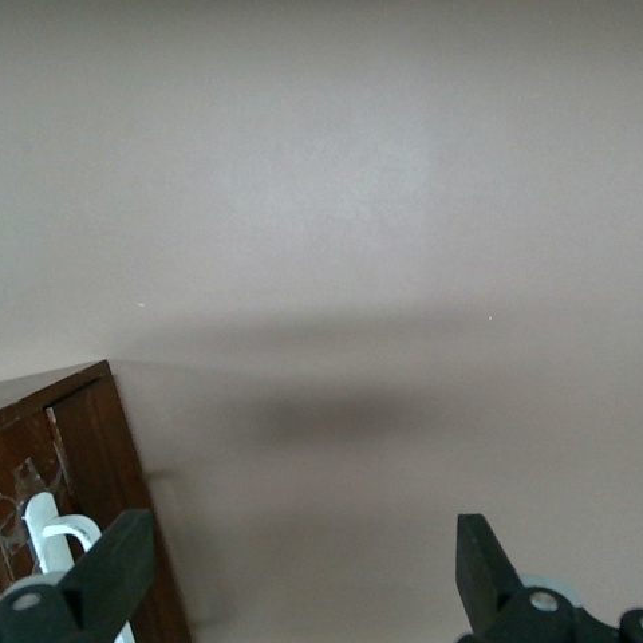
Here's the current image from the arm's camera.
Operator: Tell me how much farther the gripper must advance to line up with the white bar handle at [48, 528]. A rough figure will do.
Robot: About 7 in.
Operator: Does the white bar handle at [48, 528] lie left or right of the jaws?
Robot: Left!
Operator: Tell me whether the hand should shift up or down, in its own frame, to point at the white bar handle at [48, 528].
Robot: Down.
